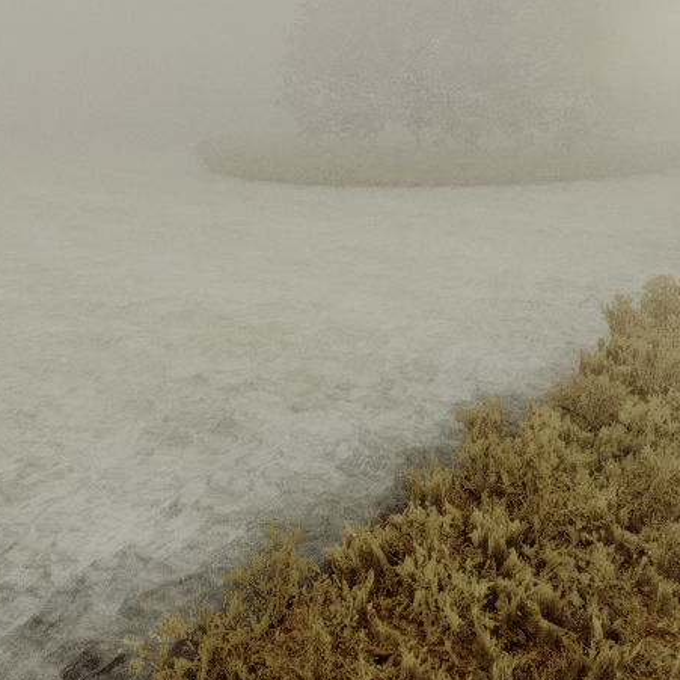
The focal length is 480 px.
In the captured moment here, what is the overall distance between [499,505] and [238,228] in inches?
509

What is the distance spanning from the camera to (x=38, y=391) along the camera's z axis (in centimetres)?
653

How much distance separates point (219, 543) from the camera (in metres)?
3.99

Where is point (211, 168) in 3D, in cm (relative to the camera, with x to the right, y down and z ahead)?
(-707, -952, 2635)

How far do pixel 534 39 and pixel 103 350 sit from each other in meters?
33.9

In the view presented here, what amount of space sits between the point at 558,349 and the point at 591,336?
77 cm

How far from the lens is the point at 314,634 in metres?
2.75

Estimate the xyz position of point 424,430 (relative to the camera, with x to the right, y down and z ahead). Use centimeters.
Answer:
(93, 99, 536)

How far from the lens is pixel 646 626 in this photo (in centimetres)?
327

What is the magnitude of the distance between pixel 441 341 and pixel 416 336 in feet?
1.40

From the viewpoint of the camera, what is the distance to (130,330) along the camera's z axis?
833 cm

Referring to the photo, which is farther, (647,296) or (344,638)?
(647,296)

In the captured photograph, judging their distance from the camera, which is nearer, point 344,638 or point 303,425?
point 344,638

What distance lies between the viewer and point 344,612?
120 inches

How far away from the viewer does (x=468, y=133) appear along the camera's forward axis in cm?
3149

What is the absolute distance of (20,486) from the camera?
482cm

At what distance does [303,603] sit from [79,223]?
1569 cm

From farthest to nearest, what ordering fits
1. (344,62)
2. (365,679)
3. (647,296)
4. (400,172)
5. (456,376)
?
(344,62) → (400,172) → (647,296) → (456,376) → (365,679)

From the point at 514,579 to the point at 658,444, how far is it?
95.0 inches

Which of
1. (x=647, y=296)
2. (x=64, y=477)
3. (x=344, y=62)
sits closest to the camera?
(x=64, y=477)

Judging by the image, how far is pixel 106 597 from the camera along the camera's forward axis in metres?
3.58

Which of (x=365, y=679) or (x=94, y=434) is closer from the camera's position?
(x=365, y=679)
